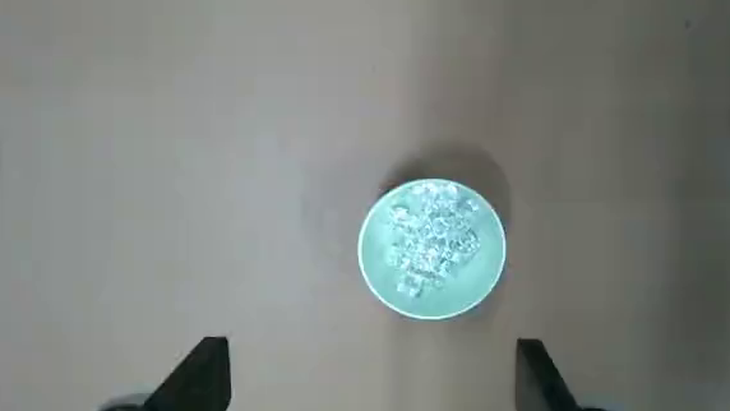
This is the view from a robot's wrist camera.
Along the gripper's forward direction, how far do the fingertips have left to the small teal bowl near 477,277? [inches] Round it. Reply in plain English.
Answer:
Only counting the approach direction, the small teal bowl near 477,277 is forward of the fingertip plane by 12 inches.
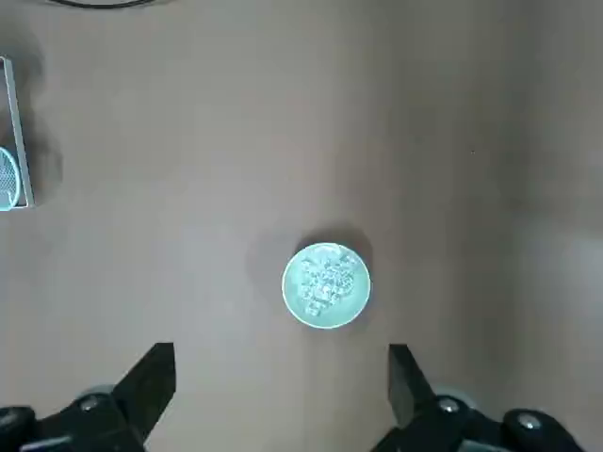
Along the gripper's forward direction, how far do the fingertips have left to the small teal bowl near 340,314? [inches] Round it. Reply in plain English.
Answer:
Only counting the approach direction, the small teal bowl near 340,314 is forward of the fingertip plane by 16 inches.
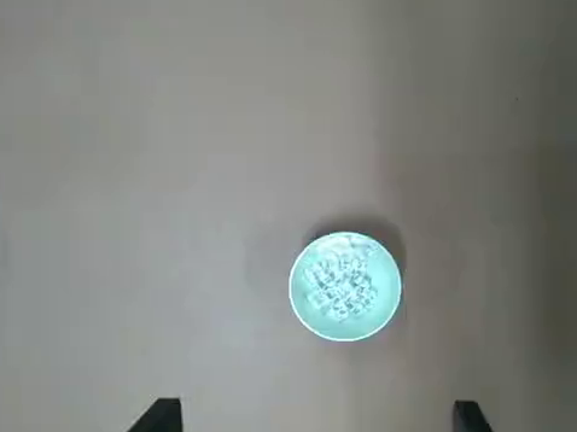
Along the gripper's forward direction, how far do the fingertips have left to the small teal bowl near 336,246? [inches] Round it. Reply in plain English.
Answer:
Only counting the approach direction, the small teal bowl near 336,246 is forward of the fingertip plane by 17 inches.
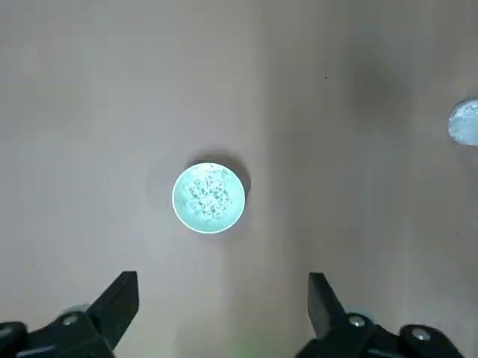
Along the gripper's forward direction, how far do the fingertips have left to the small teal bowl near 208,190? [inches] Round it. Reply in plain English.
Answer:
Only counting the approach direction, the small teal bowl near 208,190 is forward of the fingertip plane by 16 inches.
